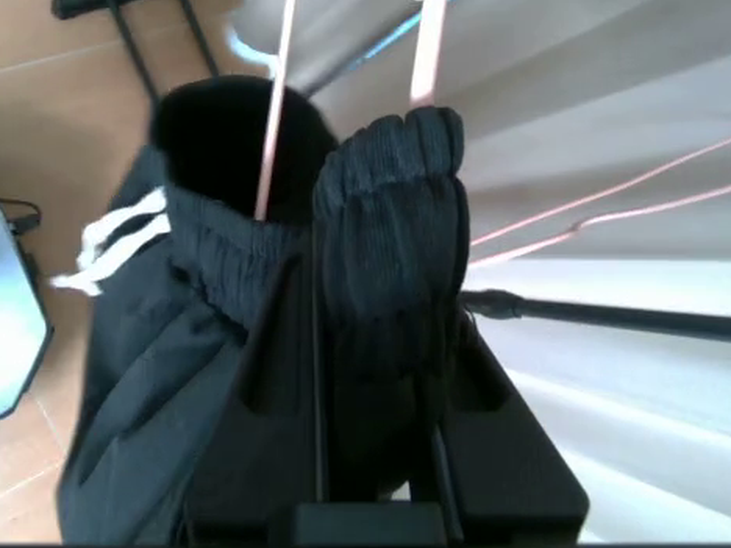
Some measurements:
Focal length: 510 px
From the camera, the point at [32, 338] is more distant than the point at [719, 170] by 29.7 cm.
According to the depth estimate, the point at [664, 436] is 71.5 cm from the camera.
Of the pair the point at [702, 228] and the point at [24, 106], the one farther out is the point at [24, 106].
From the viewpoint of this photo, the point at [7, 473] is 101.6 cm away.
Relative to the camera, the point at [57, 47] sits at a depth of 101.9 cm.
